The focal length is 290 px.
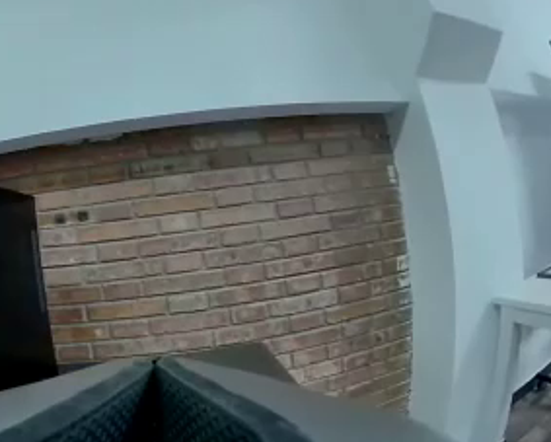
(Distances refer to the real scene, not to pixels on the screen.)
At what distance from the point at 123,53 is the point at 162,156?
1.053 ft

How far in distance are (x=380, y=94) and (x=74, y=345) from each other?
1.223 meters

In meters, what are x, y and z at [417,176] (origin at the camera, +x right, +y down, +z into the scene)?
(0.477, -0.142, 1.012)

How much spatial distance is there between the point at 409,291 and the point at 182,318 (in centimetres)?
80.2

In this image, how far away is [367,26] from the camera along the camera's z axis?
957 mm

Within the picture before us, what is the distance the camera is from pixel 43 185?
67.6 cm

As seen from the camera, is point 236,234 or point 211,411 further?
point 236,234

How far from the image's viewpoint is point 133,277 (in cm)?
76.4

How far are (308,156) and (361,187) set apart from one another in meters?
0.213

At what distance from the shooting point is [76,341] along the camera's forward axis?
692 mm

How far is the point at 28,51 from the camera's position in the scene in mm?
554

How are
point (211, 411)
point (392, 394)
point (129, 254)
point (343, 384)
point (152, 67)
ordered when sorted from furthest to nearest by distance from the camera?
point (392, 394) > point (343, 384) > point (129, 254) > point (152, 67) > point (211, 411)

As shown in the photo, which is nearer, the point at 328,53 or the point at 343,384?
the point at 328,53

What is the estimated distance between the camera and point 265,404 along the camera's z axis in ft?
0.236

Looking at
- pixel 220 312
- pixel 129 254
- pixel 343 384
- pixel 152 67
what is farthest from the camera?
pixel 343 384

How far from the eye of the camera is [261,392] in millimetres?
80

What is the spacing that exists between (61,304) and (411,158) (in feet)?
3.967

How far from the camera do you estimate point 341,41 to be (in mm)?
908

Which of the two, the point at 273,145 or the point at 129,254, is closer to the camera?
the point at 129,254

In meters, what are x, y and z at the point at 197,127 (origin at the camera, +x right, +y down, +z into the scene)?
(-0.225, -0.289, 0.856)

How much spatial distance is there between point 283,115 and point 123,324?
0.821 metres

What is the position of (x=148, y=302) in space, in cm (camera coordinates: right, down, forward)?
(-35.0, 24.3, 77.7)

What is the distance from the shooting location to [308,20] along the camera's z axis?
2.865 feet
